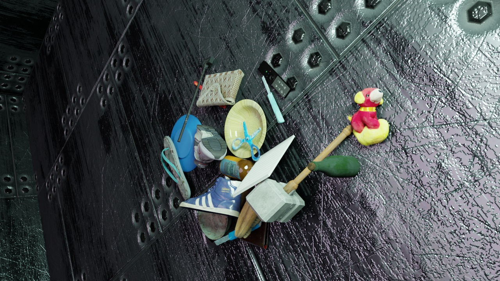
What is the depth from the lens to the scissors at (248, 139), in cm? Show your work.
Edge pixels: (245, 123), (232, 148)
True size across the line of sight ≈ 8.9 cm
Size in the image = √((245 − 232)² + (148 − 123)²) = 28 px
Focal length ≈ 360 px
Depth = focal length × true size ÷ size in the image = 360 × 8.9 ÷ 28 = 114.4 cm
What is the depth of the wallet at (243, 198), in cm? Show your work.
Edge pixels: (253, 186), (239, 212)
True size across the line of sight ≈ 9.4 cm
Size in the image = √((253 − 239)² + (212 − 186)²) = 30 px
Depth = focal length × true size ÷ size in the image = 360 × 9.4 ÷ 30 = 112.8 cm
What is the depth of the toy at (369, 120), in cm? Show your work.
Edge pixels: (369, 87), (369, 145)
True size across the line of sight ≈ 13.7 cm
Size in the image = 145 − 87 = 58 px
Depth = focal length × true size ÷ size in the image = 360 × 13.7 ÷ 58 = 85.0 cm
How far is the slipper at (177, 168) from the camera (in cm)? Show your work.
Edge pixels: (164, 136), (187, 199)
True size across the line of sight ≈ 25.8 cm
Size in the image = √((187 − 164)² + (199 − 136)²) = 67 px
Depth = focal length × true size ÷ size in the image = 360 × 25.8 ÷ 67 = 138.6 cm
